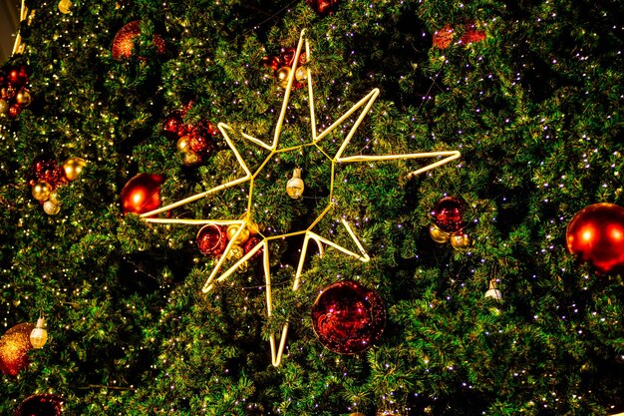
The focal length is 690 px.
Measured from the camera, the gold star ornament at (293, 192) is 1.9m away.
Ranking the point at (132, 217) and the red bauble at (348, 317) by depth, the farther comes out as the point at (132, 217).
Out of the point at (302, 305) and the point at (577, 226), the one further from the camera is the point at (302, 305).
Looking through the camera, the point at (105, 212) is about 2.5m away.
